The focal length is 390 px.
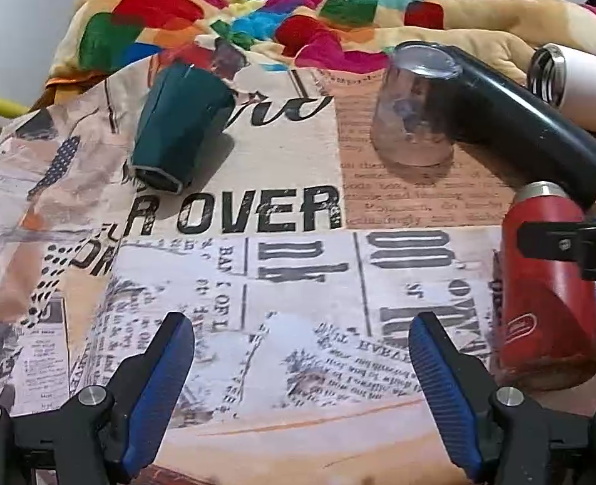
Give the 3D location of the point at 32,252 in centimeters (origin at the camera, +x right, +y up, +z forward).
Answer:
(-29.7, -1.6, 35.6)

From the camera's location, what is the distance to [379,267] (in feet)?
0.806

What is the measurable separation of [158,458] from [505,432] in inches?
7.23

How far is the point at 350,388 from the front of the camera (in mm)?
202

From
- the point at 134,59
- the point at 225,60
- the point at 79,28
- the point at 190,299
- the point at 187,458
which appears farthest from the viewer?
the point at 79,28

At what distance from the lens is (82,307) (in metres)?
0.298

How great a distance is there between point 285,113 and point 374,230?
6.09 inches

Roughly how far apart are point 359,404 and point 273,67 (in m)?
0.541

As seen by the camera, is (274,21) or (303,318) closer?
(303,318)

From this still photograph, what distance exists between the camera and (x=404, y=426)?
18.6 centimetres

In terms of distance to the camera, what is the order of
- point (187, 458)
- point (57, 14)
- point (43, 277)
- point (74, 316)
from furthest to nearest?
point (57, 14), point (43, 277), point (74, 316), point (187, 458)

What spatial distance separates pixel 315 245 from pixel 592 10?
4.975 ft

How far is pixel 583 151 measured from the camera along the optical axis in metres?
0.225

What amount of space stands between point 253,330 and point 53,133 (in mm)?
551

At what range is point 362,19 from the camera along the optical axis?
68.1 cm

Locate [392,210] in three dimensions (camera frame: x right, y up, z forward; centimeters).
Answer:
(6.8, 2.3, 27.3)

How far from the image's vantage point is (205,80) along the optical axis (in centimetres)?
27.4

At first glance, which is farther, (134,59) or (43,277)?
(134,59)

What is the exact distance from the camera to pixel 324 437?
0.611 ft

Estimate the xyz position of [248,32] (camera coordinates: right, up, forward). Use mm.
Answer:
(-102, 422, 693)

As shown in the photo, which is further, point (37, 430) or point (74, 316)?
point (74, 316)

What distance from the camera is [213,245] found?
0.868 ft

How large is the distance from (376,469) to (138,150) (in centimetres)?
26.0
